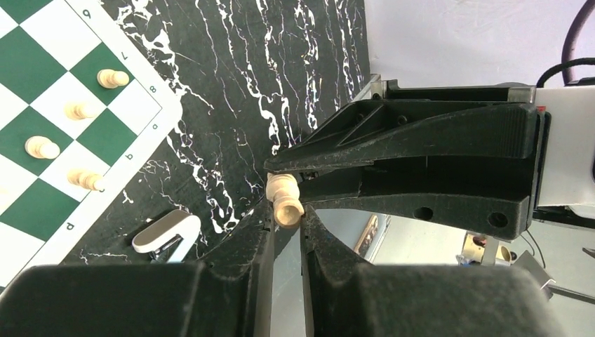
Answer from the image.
<question>Farther one, the surface at (332,145) or the surface at (491,22)?</question>
<answer>the surface at (491,22)</answer>
<question>Quick one: the surface at (318,83) or the surface at (506,305), which is farther out from the camera?</question>
<answer>the surface at (318,83)</answer>
<question>Between the surface at (201,232) and the surface at (518,67), which is nearer the lens?</question>
<answer>the surface at (201,232)</answer>
<question>Give me the range from the camera to the surface at (514,37). A rough figure will do.</question>
<answer>around 56 centimetres</answer>
<question>How far do you reckon the surface at (514,37) is from the surface at (201,232)? A rough figure will do.</question>
<answer>around 65 centimetres</answer>
<question>Determine the distance from the surface at (491,22) to the surface at (318,83). A rough figure will do.</question>
<answer>around 36 centimetres</answer>
<question>how far apart the surface at (518,67) and the surface at (506,305)
A rough figure will do.</question>
<answer>around 74 centimetres</answer>
